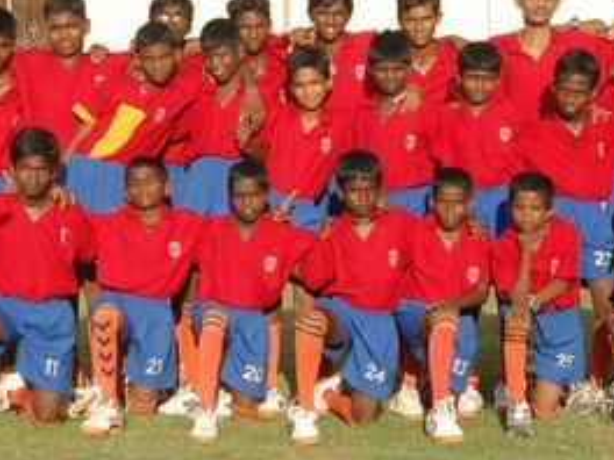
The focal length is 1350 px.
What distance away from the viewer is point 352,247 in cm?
607

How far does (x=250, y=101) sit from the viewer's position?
6.43 metres

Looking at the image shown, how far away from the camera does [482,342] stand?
855 centimetres

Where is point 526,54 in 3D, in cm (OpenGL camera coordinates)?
(107, 85, -656)

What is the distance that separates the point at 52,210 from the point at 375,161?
1.48m

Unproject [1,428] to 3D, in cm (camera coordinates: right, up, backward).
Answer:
(-135, -88, -594)

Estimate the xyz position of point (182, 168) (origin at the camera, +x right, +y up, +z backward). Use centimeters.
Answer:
(-62, 31, -671)

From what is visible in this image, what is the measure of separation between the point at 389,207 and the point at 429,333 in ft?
2.01

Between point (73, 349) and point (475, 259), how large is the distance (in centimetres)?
188

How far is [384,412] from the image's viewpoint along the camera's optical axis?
630cm

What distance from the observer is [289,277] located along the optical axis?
20.2ft

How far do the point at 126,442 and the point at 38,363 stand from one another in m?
0.69

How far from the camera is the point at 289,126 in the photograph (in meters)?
6.36

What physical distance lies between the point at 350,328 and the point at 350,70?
4.54ft

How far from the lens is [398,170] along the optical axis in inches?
250

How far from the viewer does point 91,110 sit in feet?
21.4

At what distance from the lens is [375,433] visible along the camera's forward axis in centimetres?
583

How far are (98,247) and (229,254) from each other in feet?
2.08
